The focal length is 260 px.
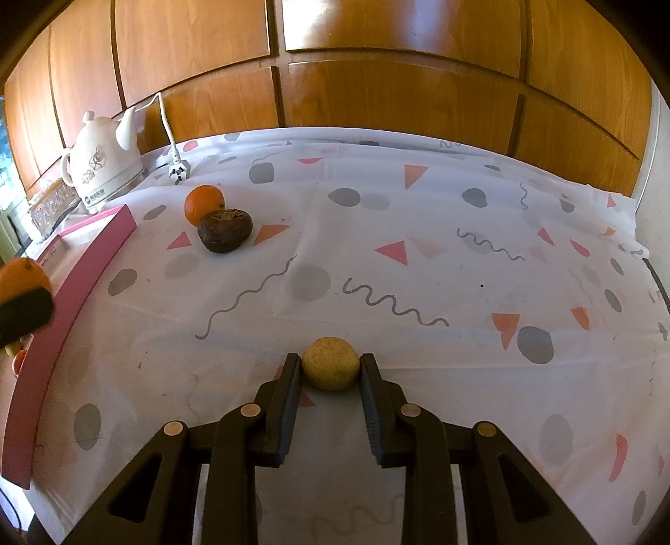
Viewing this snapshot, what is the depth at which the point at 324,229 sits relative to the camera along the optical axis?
0.20 metres

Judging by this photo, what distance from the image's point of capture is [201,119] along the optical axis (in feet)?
1.16

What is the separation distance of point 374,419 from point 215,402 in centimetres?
7.7

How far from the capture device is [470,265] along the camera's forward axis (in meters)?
0.17

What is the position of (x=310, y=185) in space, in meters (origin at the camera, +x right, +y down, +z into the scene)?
(-0.020, -0.109, 0.248)

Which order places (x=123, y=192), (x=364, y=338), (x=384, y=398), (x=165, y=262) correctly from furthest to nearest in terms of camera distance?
1. (x=123, y=192)
2. (x=165, y=262)
3. (x=364, y=338)
4. (x=384, y=398)

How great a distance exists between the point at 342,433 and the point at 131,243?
254mm

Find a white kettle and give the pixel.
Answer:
[105,168]

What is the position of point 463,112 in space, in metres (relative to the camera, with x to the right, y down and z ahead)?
(0.203, -0.273, 0.281)

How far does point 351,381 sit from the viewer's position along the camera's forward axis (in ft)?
0.36

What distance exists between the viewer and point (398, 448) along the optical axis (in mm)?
65

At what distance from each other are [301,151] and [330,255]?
220mm

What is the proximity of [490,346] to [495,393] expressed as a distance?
1.14 inches

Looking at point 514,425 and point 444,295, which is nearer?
point 514,425

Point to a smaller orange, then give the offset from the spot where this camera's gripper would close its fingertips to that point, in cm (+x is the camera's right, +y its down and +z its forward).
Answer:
[204, 203], offset (-10.6, -11.1, 6.1)

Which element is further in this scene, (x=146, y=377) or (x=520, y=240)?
(x=520, y=240)

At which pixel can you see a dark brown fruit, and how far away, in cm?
(225, 231), 17.8 cm

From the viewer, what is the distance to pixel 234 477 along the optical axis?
0.05 metres

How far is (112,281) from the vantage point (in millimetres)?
165

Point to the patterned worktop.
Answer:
(419, 273)

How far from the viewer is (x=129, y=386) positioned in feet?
0.35

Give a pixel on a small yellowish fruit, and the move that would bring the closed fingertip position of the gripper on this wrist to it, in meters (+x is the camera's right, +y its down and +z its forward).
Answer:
[331, 363], offset (0.000, -0.006, -0.022)
